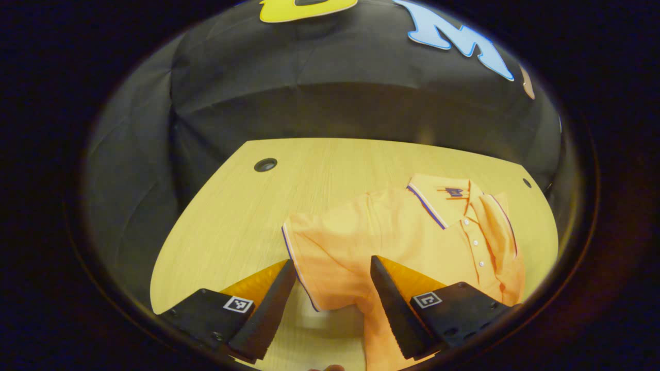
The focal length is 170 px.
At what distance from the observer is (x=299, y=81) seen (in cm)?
35.6

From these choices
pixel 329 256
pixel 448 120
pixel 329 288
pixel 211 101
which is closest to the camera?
pixel 329 288

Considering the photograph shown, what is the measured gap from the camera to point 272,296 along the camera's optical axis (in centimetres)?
7.9

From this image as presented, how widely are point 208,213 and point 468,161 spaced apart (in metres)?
0.689

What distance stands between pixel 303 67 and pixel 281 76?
71 mm

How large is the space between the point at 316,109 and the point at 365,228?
0.380 m

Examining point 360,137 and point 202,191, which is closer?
point 202,191

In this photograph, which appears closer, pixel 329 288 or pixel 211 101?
pixel 329 288

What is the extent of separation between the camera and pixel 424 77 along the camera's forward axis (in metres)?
0.286

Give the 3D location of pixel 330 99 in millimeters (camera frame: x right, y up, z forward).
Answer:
(3, 275, 388)

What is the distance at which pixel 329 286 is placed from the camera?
15.6 cm

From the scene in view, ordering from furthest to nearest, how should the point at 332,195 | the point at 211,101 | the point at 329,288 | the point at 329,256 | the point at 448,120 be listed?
the point at 211,101, the point at 448,120, the point at 332,195, the point at 329,256, the point at 329,288

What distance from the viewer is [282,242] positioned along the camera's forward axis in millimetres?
209

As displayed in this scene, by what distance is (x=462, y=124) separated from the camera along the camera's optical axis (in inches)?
13.74

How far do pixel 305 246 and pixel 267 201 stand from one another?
123mm

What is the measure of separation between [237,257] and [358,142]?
42.2 cm

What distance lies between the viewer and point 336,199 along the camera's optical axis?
0.907ft

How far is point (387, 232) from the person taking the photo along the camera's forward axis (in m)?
0.217

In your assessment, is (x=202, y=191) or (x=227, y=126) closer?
(x=202, y=191)

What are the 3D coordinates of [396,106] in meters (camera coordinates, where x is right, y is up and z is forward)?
(0.181, 0.255, 0.370)

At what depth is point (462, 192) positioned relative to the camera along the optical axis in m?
0.261

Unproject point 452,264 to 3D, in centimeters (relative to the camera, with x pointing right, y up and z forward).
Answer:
(16.1, -11.3, 14.8)

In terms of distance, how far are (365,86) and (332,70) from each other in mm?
101
